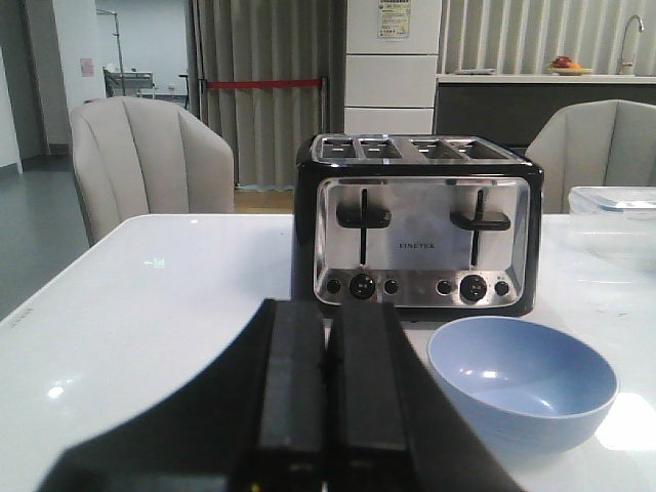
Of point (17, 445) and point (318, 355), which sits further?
point (17, 445)

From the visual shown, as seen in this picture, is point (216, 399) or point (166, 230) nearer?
point (216, 399)

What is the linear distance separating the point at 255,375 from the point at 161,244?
0.735m

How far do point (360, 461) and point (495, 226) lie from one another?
17.60 inches

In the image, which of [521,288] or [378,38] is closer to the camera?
[521,288]

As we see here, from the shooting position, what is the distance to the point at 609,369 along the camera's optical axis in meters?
0.368

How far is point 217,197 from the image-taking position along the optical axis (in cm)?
162.8

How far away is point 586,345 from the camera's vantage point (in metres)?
0.400

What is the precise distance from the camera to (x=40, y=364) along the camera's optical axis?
0.468 metres

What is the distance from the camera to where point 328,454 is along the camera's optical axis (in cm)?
7.2

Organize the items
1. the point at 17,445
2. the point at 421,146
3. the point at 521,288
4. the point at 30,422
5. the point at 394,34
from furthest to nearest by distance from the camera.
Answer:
the point at 394,34, the point at 421,146, the point at 521,288, the point at 30,422, the point at 17,445

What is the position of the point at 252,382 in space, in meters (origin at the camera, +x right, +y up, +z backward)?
(-0.012, -0.026, -0.082)

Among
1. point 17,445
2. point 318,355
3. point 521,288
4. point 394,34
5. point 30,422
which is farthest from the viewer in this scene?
point 394,34

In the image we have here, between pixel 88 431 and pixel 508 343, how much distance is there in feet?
1.138

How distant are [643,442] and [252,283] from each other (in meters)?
0.436

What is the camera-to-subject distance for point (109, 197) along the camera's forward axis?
4.585 ft

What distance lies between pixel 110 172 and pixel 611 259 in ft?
4.118

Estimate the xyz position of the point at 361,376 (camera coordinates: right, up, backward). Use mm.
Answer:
(6, -26, -86)

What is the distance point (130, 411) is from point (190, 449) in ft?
1.276

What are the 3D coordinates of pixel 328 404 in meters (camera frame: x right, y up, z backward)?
(0.000, -0.030, -0.082)

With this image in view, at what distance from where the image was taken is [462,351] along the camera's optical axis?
434mm

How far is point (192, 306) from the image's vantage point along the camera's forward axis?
582 millimetres

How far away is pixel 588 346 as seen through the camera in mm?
398
